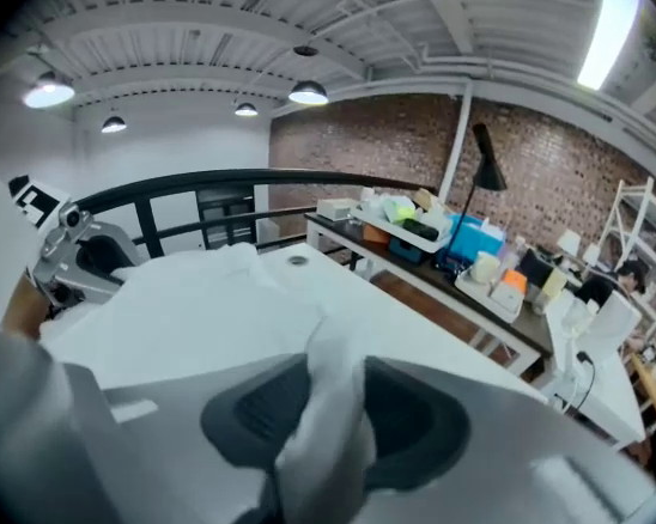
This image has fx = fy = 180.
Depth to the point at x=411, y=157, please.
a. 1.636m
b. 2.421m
b
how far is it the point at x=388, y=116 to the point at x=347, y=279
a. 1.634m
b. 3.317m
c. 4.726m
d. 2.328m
b
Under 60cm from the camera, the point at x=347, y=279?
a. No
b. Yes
b
